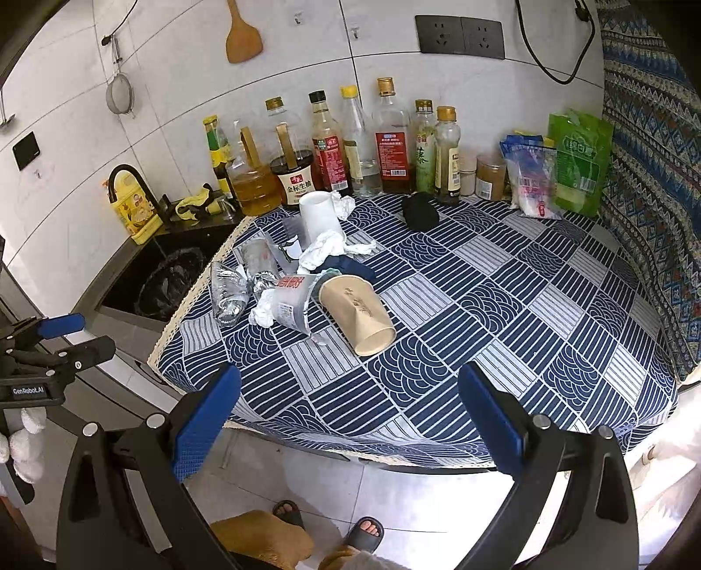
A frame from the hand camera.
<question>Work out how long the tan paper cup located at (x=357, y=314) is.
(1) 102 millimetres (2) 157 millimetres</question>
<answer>1</answer>
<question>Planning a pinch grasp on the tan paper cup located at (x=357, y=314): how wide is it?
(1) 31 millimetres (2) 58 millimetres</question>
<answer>2</answer>
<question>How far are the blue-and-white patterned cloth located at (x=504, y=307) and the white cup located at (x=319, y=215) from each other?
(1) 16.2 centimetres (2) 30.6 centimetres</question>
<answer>2</answer>
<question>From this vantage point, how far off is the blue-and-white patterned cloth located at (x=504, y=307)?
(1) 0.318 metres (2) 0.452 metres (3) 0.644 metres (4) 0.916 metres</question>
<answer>1</answer>
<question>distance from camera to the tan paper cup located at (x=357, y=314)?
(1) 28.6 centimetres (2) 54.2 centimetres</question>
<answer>1</answer>
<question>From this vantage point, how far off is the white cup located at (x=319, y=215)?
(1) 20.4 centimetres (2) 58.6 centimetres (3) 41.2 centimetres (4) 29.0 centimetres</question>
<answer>3</answer>
